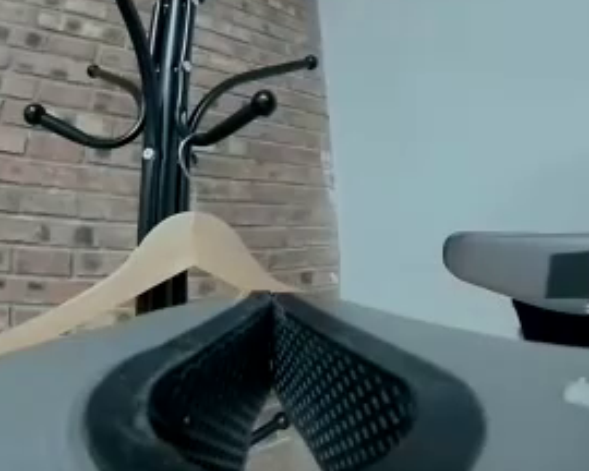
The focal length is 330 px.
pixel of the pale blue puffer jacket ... Can't see any pale blue puffer jacket
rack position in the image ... (177, 55)
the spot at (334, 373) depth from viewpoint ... 8.3 cm
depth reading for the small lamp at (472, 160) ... Not in the image
